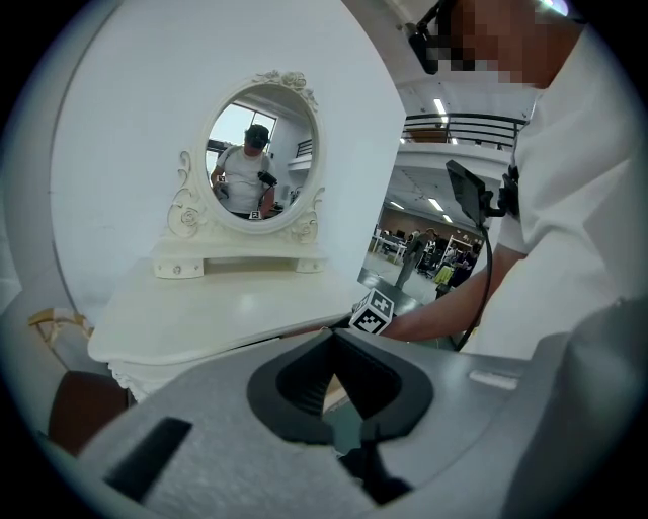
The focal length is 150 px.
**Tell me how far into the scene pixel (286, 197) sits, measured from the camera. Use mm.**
685

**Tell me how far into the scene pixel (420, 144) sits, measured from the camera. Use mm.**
2049

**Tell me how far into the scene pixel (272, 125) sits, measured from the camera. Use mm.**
512

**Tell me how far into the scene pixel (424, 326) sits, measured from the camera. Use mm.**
273

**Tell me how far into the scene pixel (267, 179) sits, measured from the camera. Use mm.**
612

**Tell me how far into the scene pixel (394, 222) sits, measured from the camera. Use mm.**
4816

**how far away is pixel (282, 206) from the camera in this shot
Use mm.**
687

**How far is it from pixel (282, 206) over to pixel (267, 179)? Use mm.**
139

